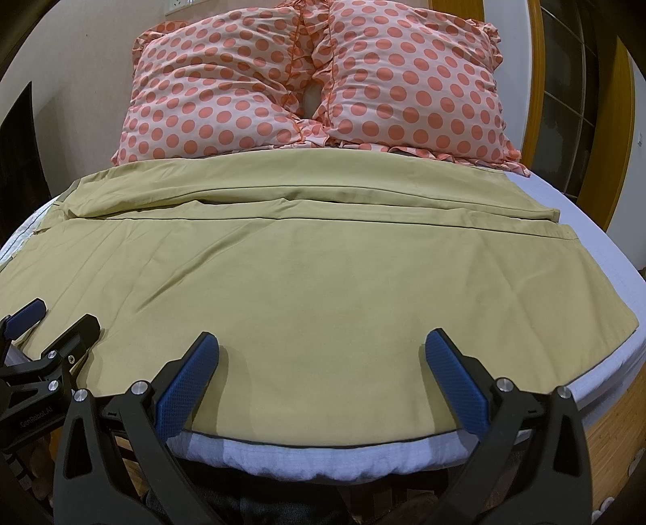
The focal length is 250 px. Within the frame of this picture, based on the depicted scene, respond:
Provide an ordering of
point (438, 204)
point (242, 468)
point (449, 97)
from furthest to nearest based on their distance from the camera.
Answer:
point (449, 97) > point (438, 204) > point (242, 468)

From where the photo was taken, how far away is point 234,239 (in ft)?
0.59

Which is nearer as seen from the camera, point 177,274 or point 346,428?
point 346,428

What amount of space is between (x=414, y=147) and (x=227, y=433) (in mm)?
454

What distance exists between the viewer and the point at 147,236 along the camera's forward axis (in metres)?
0.19

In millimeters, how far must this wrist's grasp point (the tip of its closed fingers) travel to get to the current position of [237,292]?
55

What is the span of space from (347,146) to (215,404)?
1.352 ft

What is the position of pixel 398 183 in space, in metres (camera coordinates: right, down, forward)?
(0.084, -0.088, 0.257)

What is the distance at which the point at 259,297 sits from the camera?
0.14 meters

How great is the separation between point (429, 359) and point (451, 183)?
0.24 meters

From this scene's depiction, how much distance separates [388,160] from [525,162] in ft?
2.17

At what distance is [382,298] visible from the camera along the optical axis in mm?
136

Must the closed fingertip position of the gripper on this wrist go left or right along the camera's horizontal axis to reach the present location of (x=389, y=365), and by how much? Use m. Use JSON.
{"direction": "right", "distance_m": 0.029}

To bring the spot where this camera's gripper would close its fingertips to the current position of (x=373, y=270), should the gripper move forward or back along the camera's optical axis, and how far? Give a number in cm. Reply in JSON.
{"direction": "forward", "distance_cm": 2.5}

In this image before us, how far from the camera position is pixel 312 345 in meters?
0.11

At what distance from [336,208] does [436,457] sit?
0.637 feet

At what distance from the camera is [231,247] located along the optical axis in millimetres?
173

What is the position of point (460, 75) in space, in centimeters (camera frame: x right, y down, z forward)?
(25.6, -34.7, 30.8)

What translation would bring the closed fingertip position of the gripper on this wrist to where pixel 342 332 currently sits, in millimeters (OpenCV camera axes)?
(9, -2, -10)

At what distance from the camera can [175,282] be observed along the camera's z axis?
0.14m

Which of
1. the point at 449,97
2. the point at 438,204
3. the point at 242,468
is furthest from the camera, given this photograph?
the point at 449,97

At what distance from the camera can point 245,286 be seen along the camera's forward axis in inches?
5.65

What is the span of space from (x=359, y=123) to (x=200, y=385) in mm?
415

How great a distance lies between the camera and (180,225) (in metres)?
0.20

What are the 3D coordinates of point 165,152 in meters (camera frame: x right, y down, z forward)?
(-0.297, -0.208, 0.370)

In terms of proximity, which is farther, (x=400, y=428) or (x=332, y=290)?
(x=332, y=290)

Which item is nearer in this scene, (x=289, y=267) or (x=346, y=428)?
(x=346, y=428)
